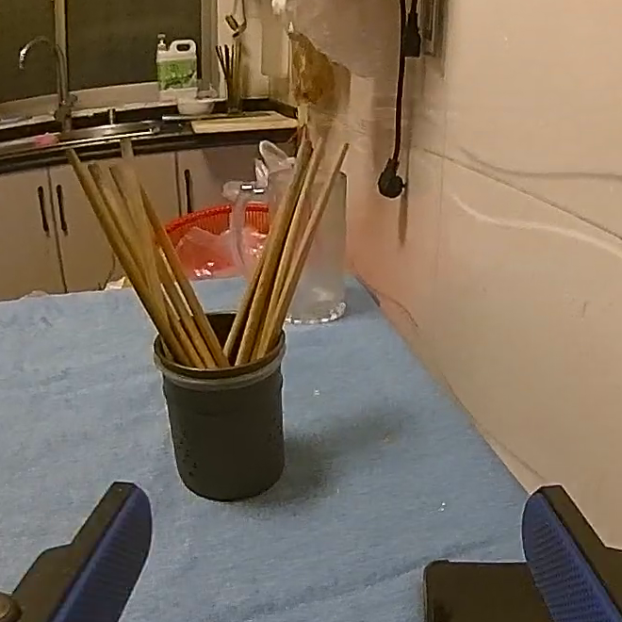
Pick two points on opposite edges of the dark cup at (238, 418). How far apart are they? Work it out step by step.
Physical size ≈ 7.0 cm
Edges: (169, 420), (282, 417)
Size in pixels = √((282 - 169)² + (420 - 417)²) = 113 px
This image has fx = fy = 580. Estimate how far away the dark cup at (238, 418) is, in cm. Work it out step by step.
Depth = focal length · physical size / size in pixels = 580 · 7.0 / 113 = 35.9 cm
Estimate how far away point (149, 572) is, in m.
0.302
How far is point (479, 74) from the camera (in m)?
0.556
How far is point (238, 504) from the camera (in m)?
0.357
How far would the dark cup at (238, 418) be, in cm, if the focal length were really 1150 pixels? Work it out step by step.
Depth = focal length · physical size / size in pixels = 1150 · 7.0 / 113 = 71.2 cm
